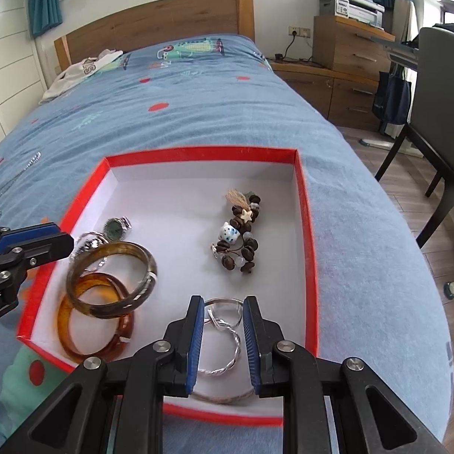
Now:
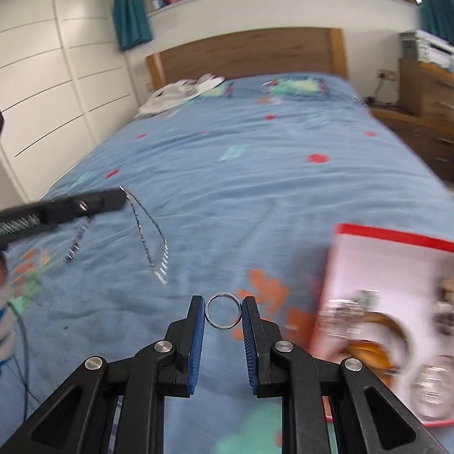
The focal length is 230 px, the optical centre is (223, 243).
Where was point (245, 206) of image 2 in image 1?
[64, 165]
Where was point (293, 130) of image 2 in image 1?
[156, 87]
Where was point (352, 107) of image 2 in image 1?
[244, 60]
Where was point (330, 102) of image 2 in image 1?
[221, 59]
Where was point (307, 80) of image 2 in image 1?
[204, 42]
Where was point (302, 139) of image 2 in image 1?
[158, 93]
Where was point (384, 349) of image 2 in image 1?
[121, 284]
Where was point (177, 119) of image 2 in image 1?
[68, 98]
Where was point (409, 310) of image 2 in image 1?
[175, 238]
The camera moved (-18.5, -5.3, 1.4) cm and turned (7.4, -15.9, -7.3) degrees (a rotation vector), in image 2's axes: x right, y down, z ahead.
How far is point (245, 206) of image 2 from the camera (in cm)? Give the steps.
Same point in image 1: (64, 165)
Lens distortion: too large to triangulate
Depth by eye ≈ 34.8 cm
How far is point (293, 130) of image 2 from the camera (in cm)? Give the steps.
Same point in image 1: (156, 87)
Lens distortion: too large to triangulate
Depth by eye ≈ 58.5 cm
